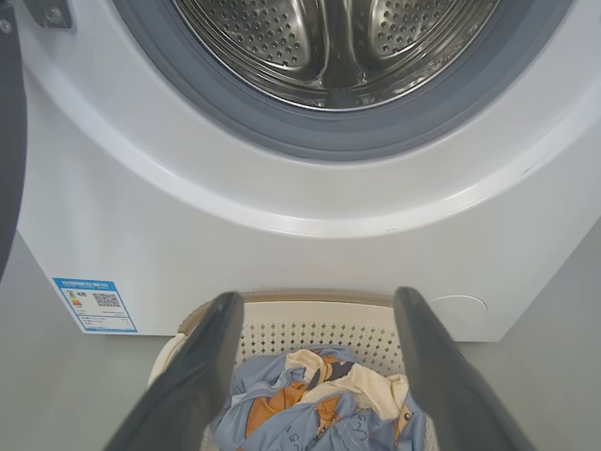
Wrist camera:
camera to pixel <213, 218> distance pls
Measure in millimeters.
358 mm.
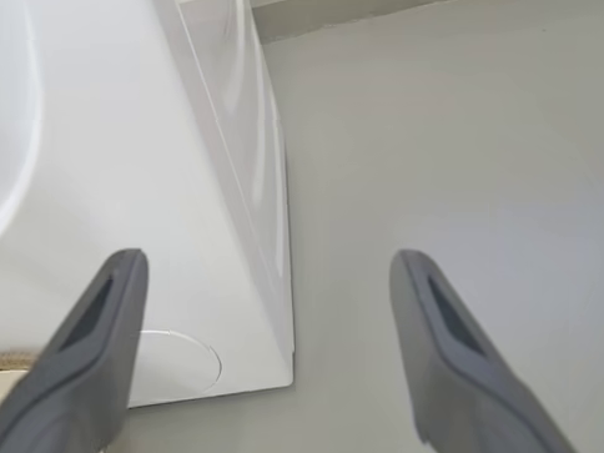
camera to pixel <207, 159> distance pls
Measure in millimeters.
375 mm.
